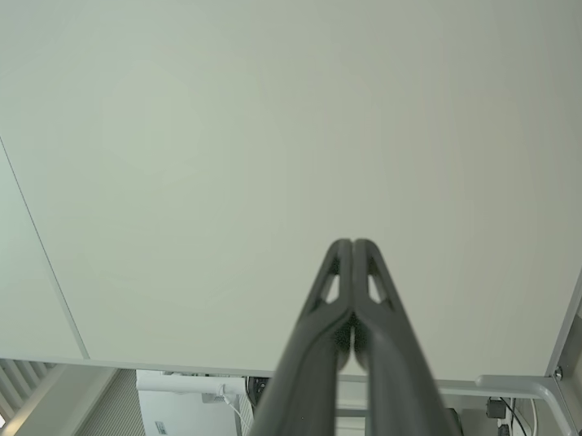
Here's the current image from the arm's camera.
[INFO] depth of the point at (181, 264): 90.5cm.
[INFO] viewer distance to the point at (59, 119): 78.8cm.
[INFO] the point at (514, 430) behind the point at (560, 409) (depth): 38.7cm.
